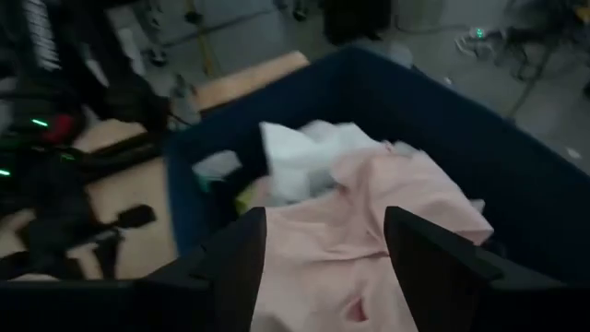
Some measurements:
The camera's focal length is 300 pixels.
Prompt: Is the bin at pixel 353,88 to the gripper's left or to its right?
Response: right

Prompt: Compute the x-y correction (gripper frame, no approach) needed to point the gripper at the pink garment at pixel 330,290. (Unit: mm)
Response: right: 15, down: 116

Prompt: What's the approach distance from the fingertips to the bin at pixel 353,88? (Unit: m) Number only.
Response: 0.301

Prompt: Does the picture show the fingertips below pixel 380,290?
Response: no

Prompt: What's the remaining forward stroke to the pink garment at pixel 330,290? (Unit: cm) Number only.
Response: 8.8

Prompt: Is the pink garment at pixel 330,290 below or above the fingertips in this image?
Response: below

